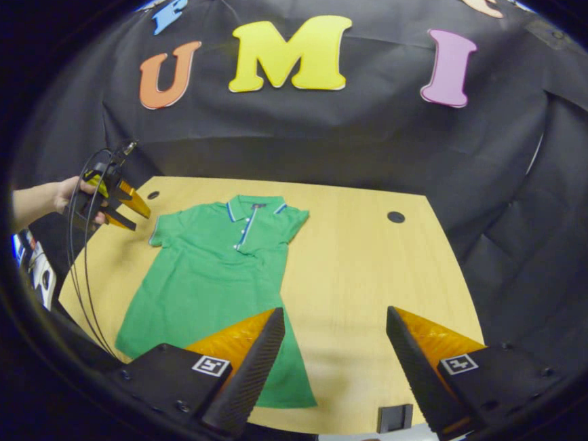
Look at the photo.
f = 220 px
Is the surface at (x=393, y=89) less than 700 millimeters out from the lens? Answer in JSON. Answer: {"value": true}
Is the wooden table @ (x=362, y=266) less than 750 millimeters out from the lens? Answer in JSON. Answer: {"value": true}
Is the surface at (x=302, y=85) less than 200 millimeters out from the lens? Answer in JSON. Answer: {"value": false}
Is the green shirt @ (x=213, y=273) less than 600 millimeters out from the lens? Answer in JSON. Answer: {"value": true}
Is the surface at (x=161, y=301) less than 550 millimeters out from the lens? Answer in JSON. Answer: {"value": true}
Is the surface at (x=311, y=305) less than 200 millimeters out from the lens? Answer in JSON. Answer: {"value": false}
